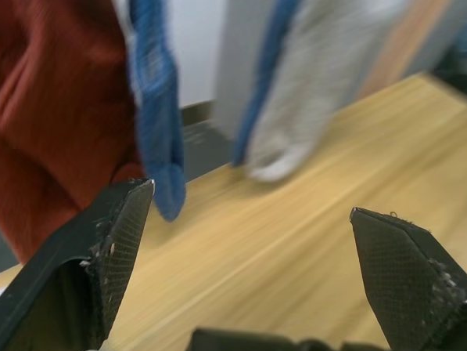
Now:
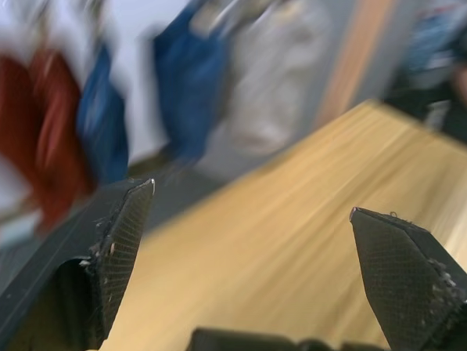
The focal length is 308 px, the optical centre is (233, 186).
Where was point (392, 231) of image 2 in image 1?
on the gripper
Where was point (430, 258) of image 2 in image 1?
on the gripper
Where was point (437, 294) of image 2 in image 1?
on the gripper
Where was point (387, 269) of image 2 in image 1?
on the gripper
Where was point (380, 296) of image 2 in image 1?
on the gripper
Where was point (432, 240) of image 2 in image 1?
on the gripper
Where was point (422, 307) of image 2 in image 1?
on the gripper
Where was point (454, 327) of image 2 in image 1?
on the gripper
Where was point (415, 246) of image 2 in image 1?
on the gripper
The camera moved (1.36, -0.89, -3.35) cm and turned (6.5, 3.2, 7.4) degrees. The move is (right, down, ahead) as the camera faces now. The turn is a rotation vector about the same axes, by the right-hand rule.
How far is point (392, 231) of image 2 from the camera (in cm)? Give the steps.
In image 1: it moves with the camera, so can't triangulate
Estimated depth: about 8.4 cm
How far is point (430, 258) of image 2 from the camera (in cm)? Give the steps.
In image 1: it moves with the camera, so can't triangulate
Estimated depth: about 7.0 cm
